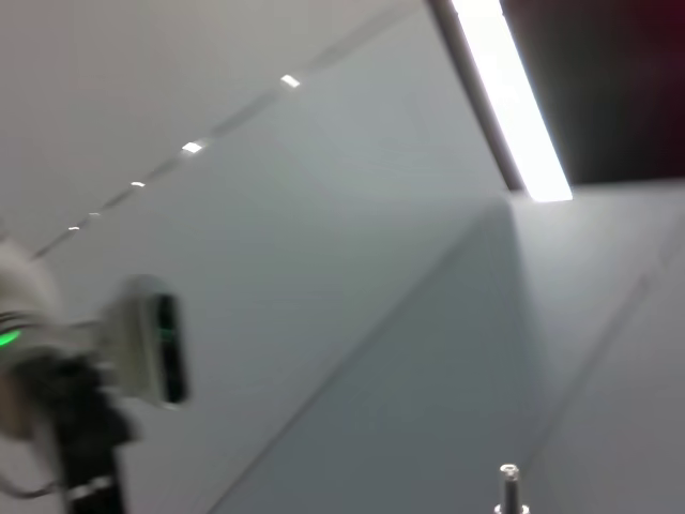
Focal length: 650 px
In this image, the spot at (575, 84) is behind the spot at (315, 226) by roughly 1.024 m.
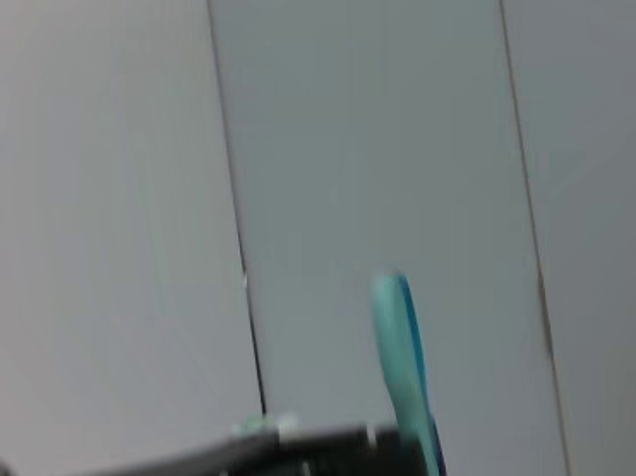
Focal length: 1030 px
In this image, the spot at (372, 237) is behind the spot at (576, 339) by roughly 0.174 m.
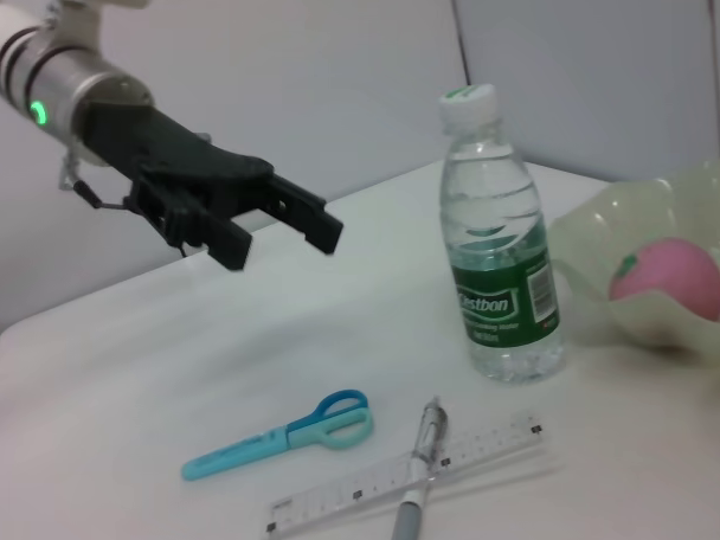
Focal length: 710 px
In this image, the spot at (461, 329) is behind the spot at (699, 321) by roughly 0.150 m.
